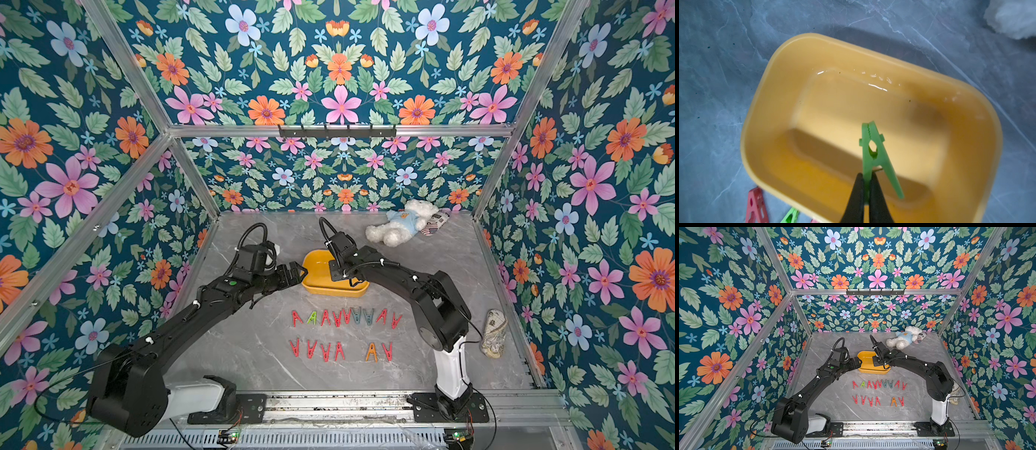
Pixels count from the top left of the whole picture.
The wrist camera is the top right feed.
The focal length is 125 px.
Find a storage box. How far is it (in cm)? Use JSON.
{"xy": [764, 81], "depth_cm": 12.9}
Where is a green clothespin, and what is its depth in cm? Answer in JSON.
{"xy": [874, 154], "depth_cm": 8.6}
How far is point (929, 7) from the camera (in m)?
0.19
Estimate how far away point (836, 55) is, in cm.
15.6
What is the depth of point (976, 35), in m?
0.18
